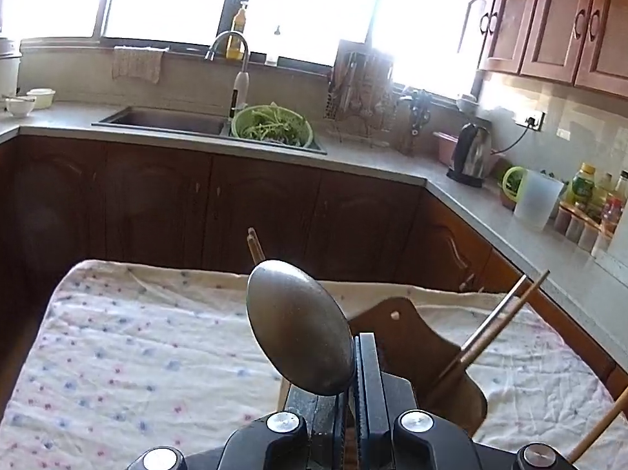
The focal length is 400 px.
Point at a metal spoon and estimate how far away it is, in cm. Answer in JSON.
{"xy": [301, 331], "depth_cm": 8.2}
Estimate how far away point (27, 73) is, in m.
1.270
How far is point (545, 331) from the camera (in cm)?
63.7
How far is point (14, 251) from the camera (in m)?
1.033
